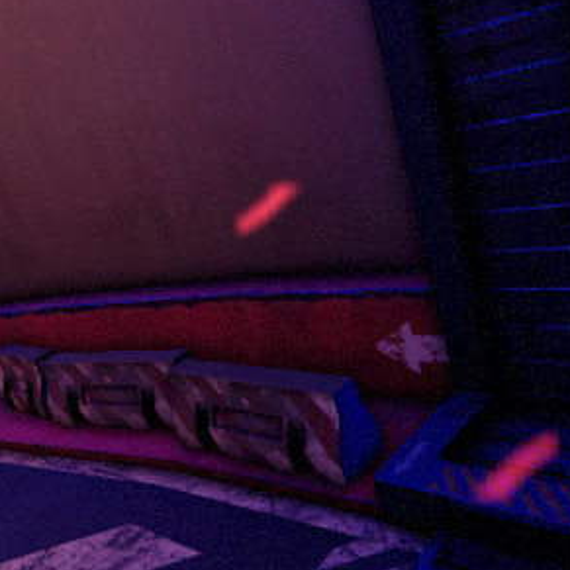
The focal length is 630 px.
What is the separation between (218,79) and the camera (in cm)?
744

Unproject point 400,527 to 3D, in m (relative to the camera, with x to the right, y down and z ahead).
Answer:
(0.97, 2.01, 4.97)

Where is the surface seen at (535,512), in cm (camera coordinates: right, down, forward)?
(172, 156, 401)

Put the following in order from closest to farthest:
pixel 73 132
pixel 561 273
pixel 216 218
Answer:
pixel 561 273
pixel 216 218
pixel 73 132

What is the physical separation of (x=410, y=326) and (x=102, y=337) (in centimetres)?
525

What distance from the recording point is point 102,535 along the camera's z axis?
248 inches

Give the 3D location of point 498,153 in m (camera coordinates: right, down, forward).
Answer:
(1.75, -1.06, 4.95)

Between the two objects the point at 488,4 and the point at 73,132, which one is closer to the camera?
the point at 488,4

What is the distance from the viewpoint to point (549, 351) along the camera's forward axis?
17.3ft

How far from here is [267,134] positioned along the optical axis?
7.28m

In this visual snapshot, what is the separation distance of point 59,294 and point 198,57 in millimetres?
5102

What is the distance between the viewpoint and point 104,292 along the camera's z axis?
10.1m

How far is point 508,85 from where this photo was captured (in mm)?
4695

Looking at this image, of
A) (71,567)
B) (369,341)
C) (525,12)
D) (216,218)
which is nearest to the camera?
(525,12)

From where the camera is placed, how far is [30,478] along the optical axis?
8002mm

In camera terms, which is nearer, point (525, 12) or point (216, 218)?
point (525, 12)

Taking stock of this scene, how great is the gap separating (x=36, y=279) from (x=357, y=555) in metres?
7.98

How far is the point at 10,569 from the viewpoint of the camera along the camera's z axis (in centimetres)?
626

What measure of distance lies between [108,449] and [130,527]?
5.48ft

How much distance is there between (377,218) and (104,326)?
4763mm

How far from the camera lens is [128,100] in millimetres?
8395

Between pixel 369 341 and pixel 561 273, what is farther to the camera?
pixel 369 341

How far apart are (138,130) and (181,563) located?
539cm
